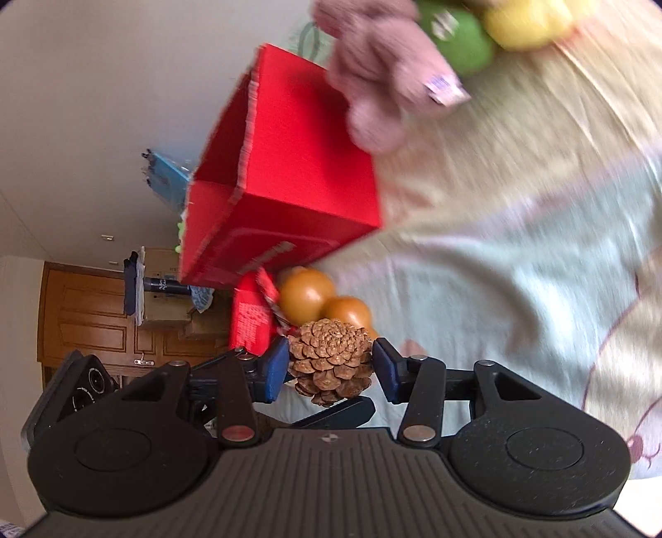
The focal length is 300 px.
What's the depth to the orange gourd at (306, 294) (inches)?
10.7 in
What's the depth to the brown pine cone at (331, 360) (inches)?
4.9 in
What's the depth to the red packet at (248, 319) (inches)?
12.7 in
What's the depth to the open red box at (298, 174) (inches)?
9.1 in
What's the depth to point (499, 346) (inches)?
6.6 in
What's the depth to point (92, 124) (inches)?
26.1 in
